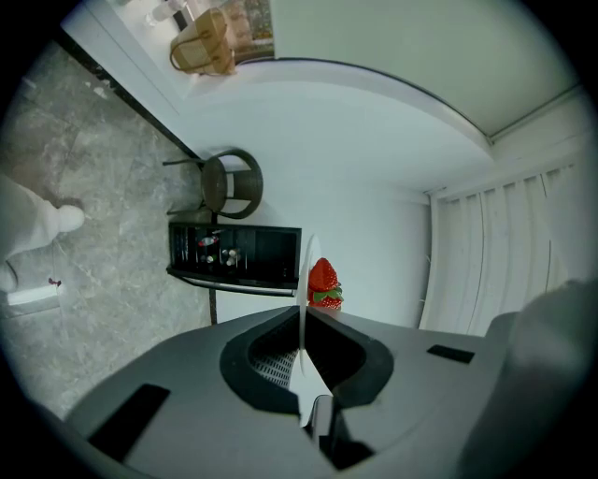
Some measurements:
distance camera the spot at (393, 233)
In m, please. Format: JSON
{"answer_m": 1.476}
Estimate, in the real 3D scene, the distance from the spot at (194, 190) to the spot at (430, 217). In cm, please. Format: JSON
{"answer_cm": 283.3}
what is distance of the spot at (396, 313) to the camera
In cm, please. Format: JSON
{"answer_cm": 148.5}
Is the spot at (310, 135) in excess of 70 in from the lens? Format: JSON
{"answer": false}
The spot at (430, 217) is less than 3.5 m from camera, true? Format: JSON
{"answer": true}
